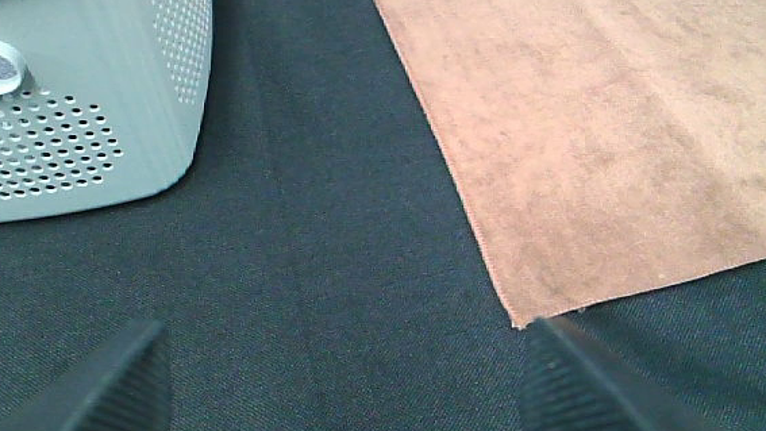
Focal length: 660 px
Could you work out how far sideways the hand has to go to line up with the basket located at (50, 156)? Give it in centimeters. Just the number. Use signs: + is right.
-18.1
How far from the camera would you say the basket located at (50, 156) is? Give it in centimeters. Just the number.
42.4
